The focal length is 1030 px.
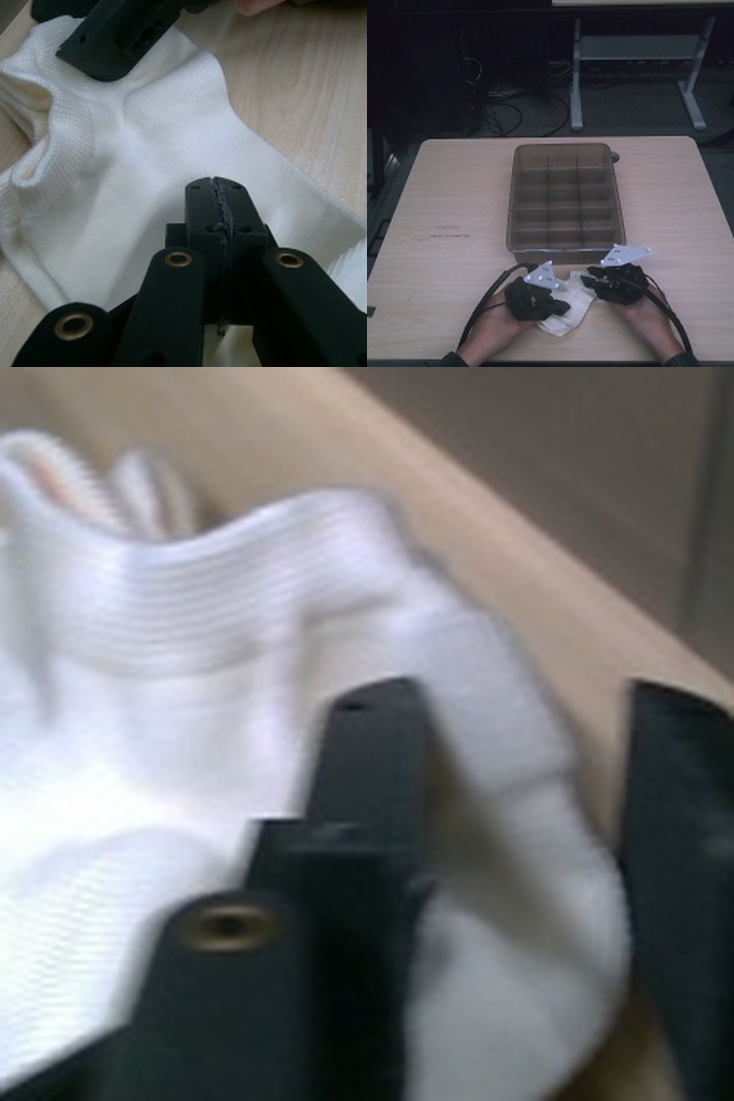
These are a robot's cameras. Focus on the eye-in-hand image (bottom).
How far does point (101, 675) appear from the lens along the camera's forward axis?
3.78 inches

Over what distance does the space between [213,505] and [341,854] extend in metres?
0.090

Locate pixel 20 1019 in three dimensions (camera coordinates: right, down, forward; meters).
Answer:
(-0.029, 0.024, 0.088)

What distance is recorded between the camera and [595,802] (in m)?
0.102

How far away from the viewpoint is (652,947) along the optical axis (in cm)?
8.1

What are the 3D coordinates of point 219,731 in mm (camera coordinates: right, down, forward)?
(-13, 0, 94)

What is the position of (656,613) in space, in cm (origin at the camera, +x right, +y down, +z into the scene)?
(3.5, -1.5, 12.3)

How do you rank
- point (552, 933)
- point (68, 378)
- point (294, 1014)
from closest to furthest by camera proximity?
point (294, 1014), point (552, 933), point (68, 378)

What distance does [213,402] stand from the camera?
15.6 centimetres

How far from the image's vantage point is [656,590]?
0.119 m

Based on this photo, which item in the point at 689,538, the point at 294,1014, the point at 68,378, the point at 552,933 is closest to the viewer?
the point at 294,1014

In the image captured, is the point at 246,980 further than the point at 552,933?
No

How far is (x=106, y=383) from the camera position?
0.161 m

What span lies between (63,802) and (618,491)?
67 millimetres

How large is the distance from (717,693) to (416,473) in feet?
0.173

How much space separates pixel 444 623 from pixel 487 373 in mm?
42

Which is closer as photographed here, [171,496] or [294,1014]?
[294,1014]

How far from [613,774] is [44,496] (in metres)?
0.066

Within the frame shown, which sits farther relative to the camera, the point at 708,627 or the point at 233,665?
the point at 708,627

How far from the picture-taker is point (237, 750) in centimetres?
9.4

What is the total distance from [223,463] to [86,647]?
0.205ft

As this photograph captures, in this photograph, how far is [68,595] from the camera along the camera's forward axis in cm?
9.5

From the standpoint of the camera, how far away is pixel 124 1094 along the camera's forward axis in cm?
5.3
